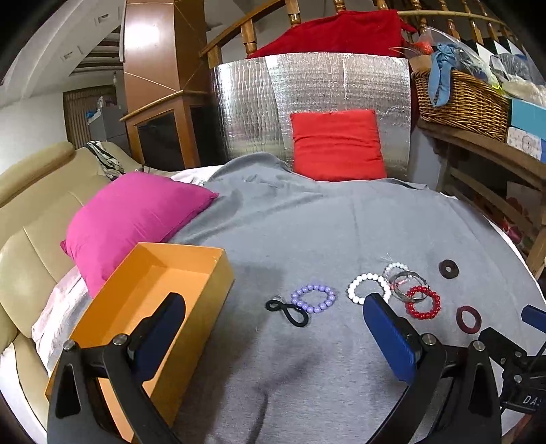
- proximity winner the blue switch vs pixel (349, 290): Not found
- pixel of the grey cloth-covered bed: (307, 222)
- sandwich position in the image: No sandwich in view
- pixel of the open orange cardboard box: (150, 290)
